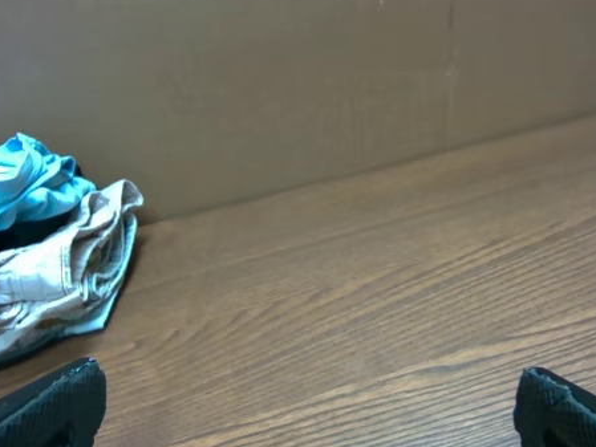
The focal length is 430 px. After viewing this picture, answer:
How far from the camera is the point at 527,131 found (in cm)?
68.0

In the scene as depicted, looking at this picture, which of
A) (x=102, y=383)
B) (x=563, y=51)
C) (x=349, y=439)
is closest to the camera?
(x=102, y=383)

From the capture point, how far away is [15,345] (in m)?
0.362

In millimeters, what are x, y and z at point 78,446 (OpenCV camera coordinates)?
(-44, 45, 86)

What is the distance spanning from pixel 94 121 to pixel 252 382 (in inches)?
15.14

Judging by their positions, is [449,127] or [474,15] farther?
[449,127]

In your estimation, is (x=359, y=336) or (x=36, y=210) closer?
(x=359, y=336)

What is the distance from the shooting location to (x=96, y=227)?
1.359 feet

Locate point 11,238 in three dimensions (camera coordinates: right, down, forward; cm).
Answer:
(-25.0, 1.3, 38.3)

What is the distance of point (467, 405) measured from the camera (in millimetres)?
275

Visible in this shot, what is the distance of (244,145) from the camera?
587 millimetres

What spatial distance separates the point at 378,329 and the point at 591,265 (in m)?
0.202

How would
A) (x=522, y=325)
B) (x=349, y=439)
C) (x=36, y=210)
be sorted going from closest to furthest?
(x=349, y=439)
(x=522, y=325)
(x=36, y=210)

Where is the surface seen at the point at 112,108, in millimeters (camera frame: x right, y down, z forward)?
(-224, -140, 530)

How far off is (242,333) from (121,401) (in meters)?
0.106

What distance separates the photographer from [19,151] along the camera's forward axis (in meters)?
0.448

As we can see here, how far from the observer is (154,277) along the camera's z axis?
0.487 metres

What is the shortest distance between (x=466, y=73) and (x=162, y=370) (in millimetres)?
547

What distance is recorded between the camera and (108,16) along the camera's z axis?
0.481 metres

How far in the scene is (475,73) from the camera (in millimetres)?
611

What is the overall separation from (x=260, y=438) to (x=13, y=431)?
0.241 metres

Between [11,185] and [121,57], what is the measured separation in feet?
0.737

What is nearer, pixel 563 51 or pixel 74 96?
pixel 74 96
